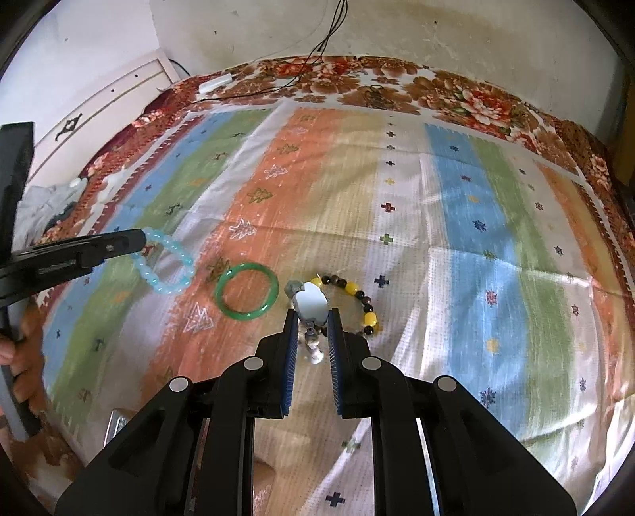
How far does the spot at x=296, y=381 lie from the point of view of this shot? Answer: Measured from the camera, the spot at x=296, y=381 is 8.2in away.
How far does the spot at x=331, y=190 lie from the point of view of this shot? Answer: Measured from the camera, the spot at x=331, y=190 is 13.7in away.
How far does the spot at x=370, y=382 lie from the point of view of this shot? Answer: Measured from the camera, the spot at x=370, y=382 is 2.8in away.
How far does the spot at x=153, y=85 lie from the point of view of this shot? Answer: Measured from the camera, the spot at x=153, y=85 is 28.3in away.
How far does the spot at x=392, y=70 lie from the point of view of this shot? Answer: Measured from the camera, the spot at x=392, y=70 is 23.8in away.
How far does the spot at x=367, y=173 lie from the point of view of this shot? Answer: Measured from the camera, the spot at x=367, y=173 is 14.5in away.
